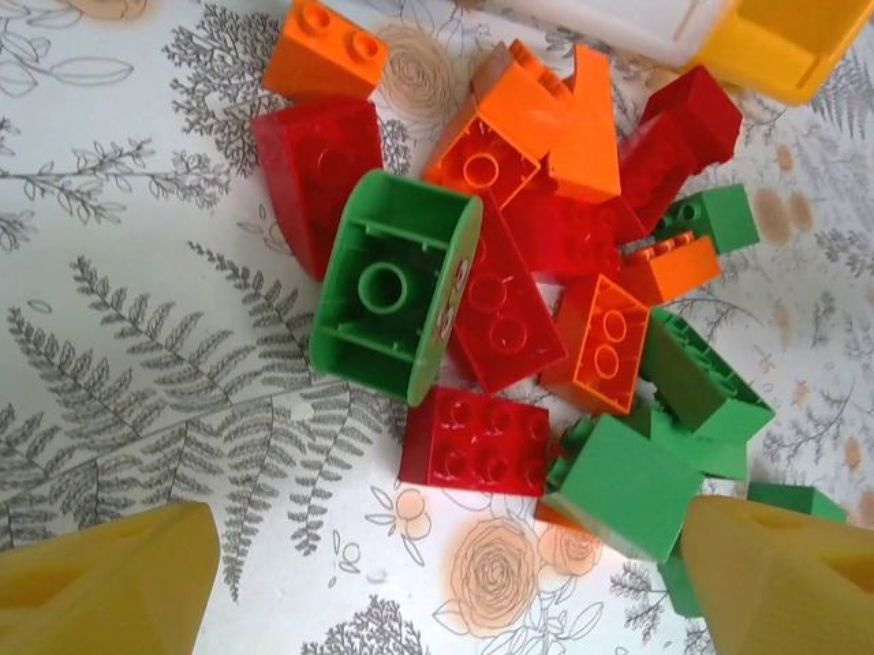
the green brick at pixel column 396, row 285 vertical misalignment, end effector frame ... Up 1.8 cm
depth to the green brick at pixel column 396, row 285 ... 14.8 cm
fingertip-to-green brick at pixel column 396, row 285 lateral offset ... Left 1.5 cm
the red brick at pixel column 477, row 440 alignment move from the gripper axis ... Right 1.0 cm / down 3.7 cm
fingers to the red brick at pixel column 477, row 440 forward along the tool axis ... 7.1 cm
